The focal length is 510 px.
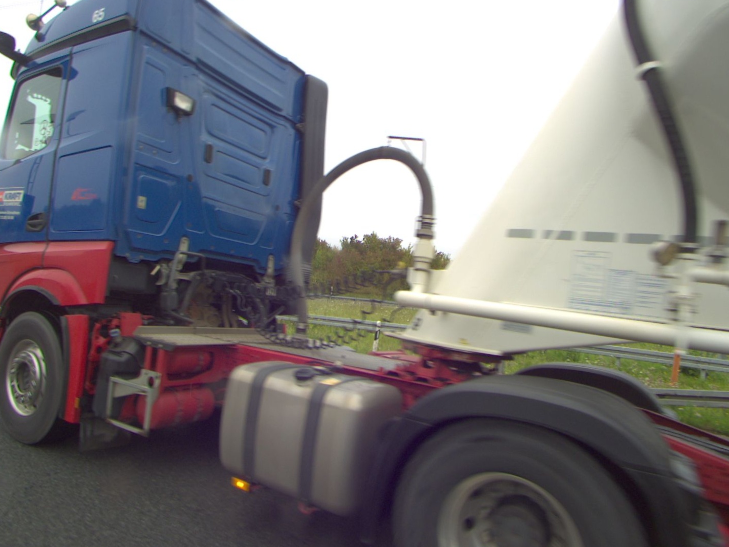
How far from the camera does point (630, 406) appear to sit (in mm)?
3437

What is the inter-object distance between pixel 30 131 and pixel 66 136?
0.61m

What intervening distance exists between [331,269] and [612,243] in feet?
9.18

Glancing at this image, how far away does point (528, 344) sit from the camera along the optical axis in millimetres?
2882

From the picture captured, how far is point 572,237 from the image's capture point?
2.73 m

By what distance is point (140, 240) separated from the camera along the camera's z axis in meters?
3.43

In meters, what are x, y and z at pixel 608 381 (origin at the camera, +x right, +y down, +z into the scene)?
(1.70, 0.73, 3.54)

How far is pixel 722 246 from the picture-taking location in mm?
2437

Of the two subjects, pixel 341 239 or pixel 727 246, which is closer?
pixel 727 246

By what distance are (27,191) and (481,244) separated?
3759 millimetres

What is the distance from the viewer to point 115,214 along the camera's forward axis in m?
3.59

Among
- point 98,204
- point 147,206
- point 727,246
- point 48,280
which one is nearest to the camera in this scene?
point 727,246

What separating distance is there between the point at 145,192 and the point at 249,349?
1293 mm

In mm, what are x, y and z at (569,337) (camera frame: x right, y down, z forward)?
(1115, 341, 2778)

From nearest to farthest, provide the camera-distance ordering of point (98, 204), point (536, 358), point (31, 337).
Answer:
point (536, 358) → point (98, 204) → point (31, 337)

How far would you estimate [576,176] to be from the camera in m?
2.97

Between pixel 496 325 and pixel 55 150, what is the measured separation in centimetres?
432

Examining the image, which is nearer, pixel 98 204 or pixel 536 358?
pixel 536 358

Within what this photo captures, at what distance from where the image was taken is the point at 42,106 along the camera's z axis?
4.33m

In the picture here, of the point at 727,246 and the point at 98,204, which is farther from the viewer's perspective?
the point at 98,204

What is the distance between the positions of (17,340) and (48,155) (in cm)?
151

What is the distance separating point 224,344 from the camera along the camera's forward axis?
3749 millimetres

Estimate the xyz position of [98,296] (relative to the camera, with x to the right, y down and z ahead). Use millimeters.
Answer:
(-1913, 160, 3565)
